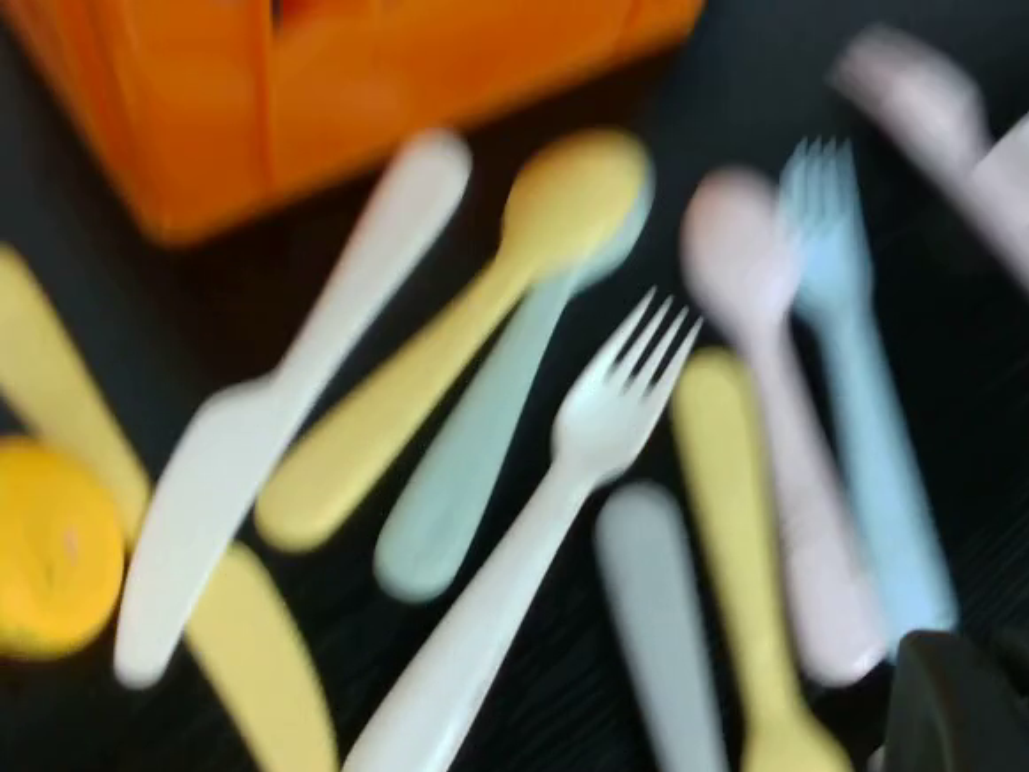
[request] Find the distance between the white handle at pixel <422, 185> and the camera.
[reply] About 33.1 centimeters
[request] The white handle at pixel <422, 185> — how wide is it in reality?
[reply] About 2.0 centimeters
